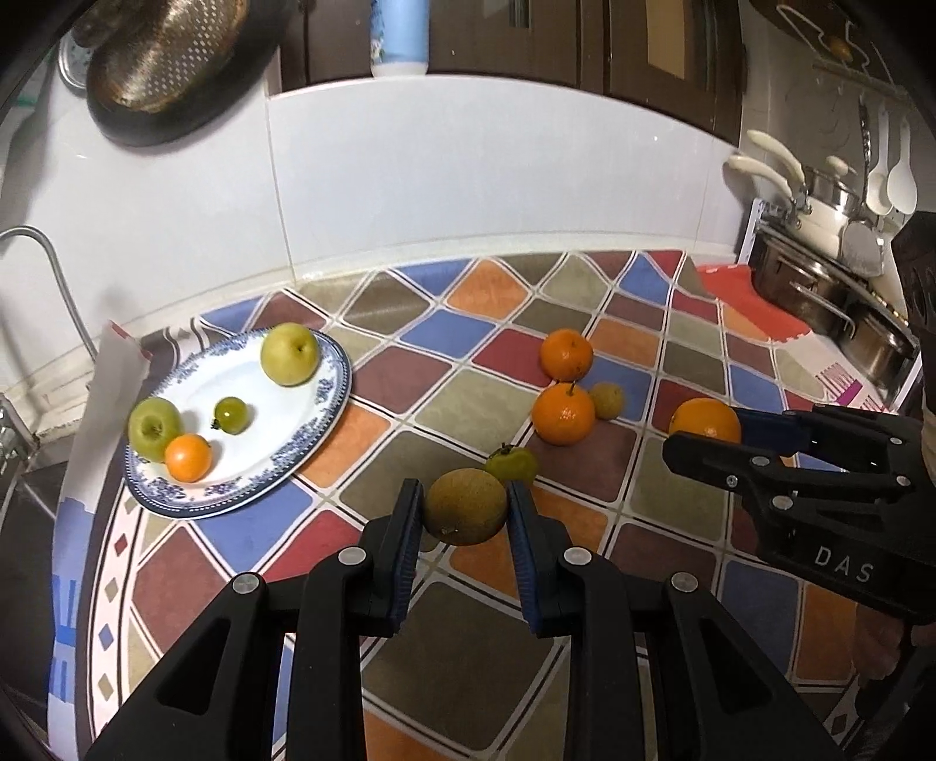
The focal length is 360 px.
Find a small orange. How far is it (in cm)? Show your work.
Position in the image: (567, 357)
Opposite edges: (546, 337), (584, 375)
Size in the image = √((584 − 546)² + (375 − 337)²) = 54 px
True size ≈ 4.1 cm
Distance = focal length × true size ÷ size in the image = 360 × 4.1 ÷ 54 = 27.3 cm
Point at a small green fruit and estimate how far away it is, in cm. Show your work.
Position in the image: (512, 463)
Opposite edges: (486, 461), (538, 468)
Size in the image = √((538 − 486)² + (468 − 461)²) = 52 px
True size ≈ 2.9 cm
Distance = focal length × true size ÷ size in the image = 360 × 2.9 ÷ 52 = 20.1 cm
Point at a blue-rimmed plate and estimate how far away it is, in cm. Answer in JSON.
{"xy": [293, 421], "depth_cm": 24.2}
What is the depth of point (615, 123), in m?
0.315
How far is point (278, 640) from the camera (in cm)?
6.3
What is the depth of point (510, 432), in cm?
24.1
